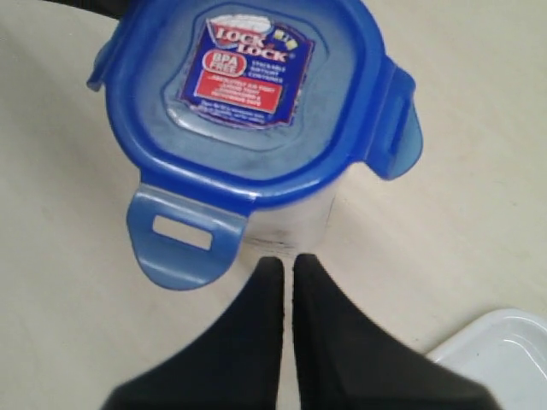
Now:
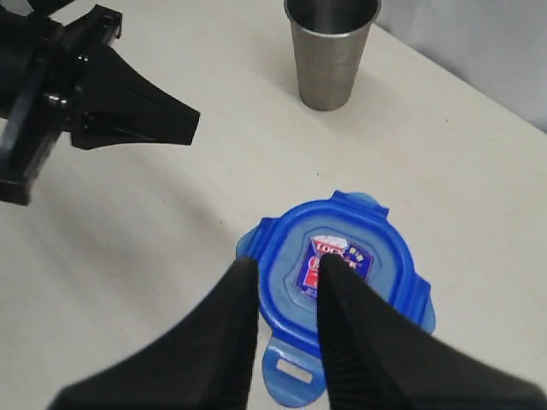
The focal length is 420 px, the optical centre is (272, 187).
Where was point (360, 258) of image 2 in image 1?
[291, 45]
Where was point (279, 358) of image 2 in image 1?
[157, 214]
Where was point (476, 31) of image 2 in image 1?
out of view
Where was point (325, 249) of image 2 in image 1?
[231, 37]
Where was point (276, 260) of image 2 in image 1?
[148, 62]
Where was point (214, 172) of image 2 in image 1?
hidden
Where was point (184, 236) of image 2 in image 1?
hidden
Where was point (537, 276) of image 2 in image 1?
out of view
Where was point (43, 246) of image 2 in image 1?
out of view
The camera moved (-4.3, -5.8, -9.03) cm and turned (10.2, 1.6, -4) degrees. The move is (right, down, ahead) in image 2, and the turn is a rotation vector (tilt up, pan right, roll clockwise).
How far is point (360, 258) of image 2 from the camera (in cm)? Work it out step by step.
In image 1: (291, 45)
Lens distortion: small
With the camera's turn undone = (291, 45) rotated by (-10.2, -1.6, 4) degrees = (286, 126)
Disparity in y = 126 - 258 = -132 px
Pixels from centre = 126 - 187 = -61 px
Depth = (focal length * move down - pixels from centre * move ahead) / disparity = (420 * (-5.8) - (-61) * (-9.03)) / (-132) = (-2436 - 550.83) / (-132) = -2986.83 / (-132) = 22.6 cm
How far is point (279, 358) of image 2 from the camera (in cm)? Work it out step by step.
In image 1: (157, 214)
Lens distortion: small
With the camera's turn undone = (157, 214) rotated by (-10.2, -1.6, 4) degrees = (137, 282)
Disparity in x = 137 - 279 = -142 px
Pixels from centre = 137 - 272 = -135 px
Depth = (focal length * move right - pixels from centre * move ahead) / disparity = (420 * (-4.3) - (-135) * (-9.03)) / (-142) = (-1806 - 1219.05) / (-142) = -3025.05 / (-142) = 21.3 cm
